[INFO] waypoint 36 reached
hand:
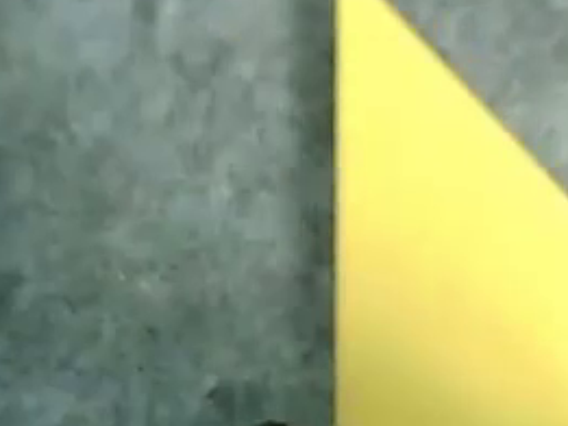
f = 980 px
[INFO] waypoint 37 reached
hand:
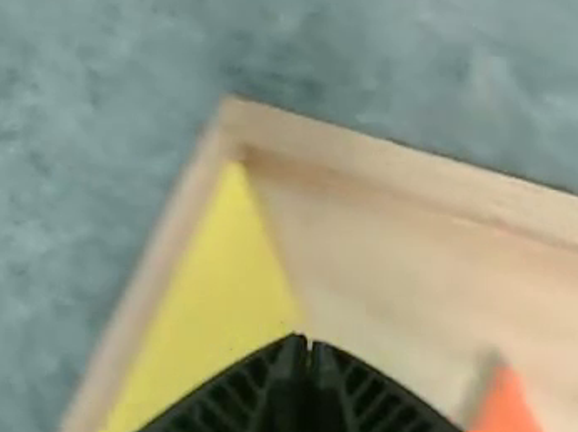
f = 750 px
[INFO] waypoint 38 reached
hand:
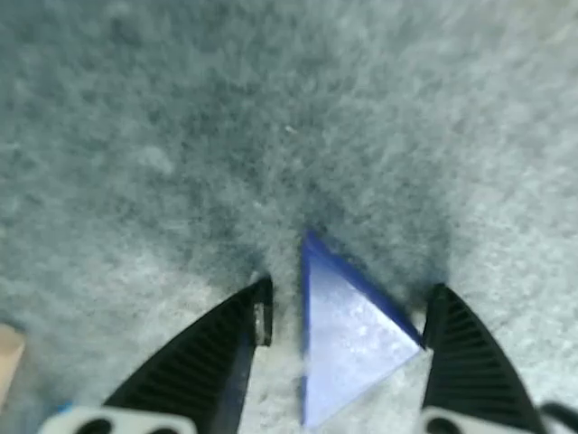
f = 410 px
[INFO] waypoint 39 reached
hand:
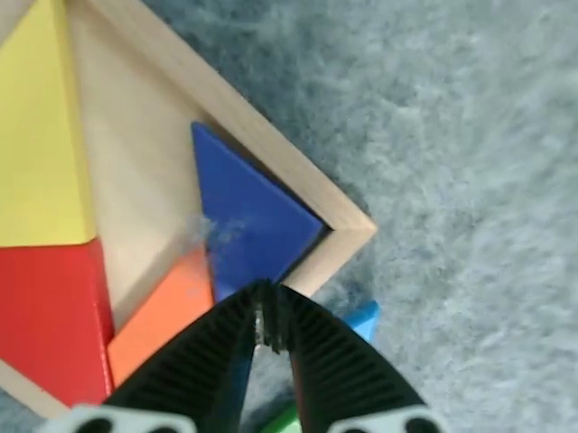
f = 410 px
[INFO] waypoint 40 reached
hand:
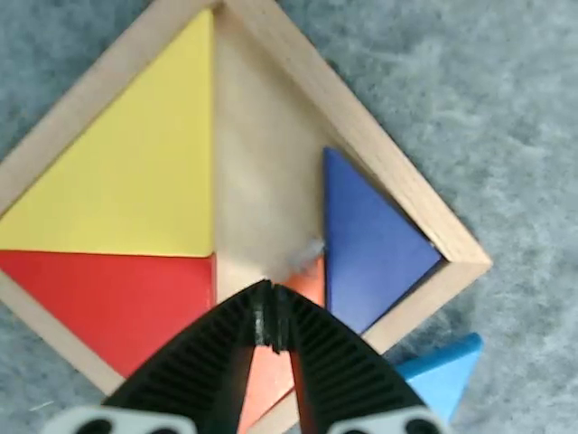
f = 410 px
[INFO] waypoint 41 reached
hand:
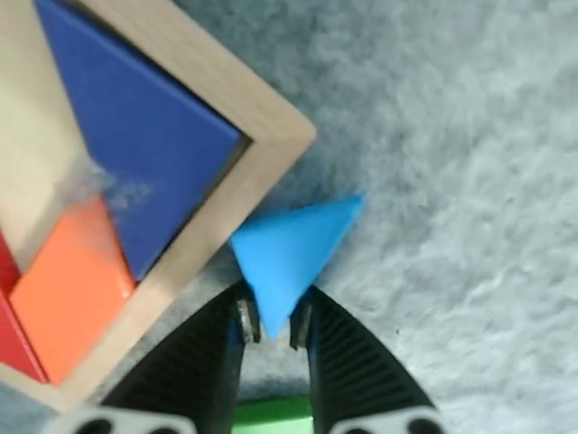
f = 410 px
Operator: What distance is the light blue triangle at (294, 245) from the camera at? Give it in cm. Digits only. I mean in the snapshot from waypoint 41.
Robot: 10.1
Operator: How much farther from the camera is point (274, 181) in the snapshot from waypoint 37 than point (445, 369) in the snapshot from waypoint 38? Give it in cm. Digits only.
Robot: 9.1
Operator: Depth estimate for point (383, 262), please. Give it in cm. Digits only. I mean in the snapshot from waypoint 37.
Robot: 16.4
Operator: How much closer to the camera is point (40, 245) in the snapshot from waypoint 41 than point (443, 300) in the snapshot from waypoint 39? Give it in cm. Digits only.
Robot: 2.8
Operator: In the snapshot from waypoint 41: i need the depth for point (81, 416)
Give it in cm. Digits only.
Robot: 7.1
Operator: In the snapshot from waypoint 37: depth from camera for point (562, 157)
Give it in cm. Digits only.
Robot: 15.8
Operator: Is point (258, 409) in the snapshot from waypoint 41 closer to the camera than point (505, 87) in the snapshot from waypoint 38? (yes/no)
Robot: No
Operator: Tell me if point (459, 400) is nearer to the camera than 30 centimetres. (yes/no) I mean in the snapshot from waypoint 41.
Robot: Yes
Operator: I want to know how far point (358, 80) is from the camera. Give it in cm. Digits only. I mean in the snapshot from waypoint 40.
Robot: 12.2
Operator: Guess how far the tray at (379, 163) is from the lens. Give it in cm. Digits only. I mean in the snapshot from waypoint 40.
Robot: 11.8
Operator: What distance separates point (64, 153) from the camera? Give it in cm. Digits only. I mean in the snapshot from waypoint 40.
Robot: 11.6
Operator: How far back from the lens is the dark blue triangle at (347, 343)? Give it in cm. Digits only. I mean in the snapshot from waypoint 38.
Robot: 11.1
